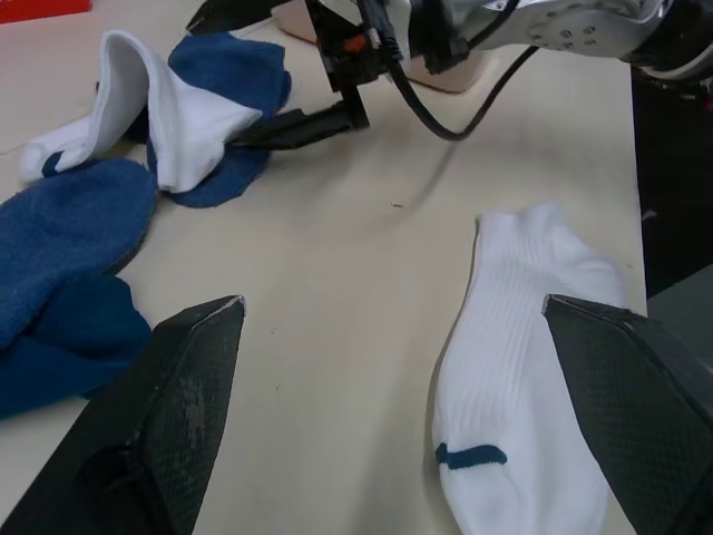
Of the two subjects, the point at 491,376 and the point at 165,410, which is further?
the point at 491,376

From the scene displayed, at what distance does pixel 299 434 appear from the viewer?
179 mm

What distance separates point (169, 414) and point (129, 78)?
0.797ft

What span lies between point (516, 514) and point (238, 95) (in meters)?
0.311

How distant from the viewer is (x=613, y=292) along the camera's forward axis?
26.1 centimetres

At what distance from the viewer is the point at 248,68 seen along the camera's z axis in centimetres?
32.5

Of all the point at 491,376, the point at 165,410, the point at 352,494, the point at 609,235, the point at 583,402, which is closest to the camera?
the point at 165,410

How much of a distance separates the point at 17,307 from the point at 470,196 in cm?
26.5

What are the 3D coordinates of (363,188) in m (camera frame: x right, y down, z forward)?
(0.005, -0.053, 0.298)

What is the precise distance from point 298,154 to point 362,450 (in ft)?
0.699

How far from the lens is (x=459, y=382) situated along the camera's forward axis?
0.204m

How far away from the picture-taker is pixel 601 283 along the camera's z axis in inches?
10.47

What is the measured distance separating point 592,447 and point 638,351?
0.025m

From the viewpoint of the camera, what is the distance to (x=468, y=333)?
0.225 metres

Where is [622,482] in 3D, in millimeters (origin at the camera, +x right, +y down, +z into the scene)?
(44, 36, 72)

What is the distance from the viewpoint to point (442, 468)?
173mm

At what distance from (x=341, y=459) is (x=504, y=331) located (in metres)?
0.109

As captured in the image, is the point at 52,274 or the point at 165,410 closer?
the point at 165,410

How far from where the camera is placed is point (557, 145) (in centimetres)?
38.5

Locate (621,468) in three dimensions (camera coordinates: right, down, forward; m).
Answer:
(0.044, 0.034, 0.072)

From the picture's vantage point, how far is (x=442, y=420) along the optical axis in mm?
190

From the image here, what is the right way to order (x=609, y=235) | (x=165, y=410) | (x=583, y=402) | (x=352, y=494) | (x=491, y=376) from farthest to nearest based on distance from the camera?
(x=609, y=235) → (x=491, y=376) → (x=352, y=494) → (x=583, y=402) → (x=165, y=410)

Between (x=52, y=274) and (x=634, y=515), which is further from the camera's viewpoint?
(x=52, y=274)
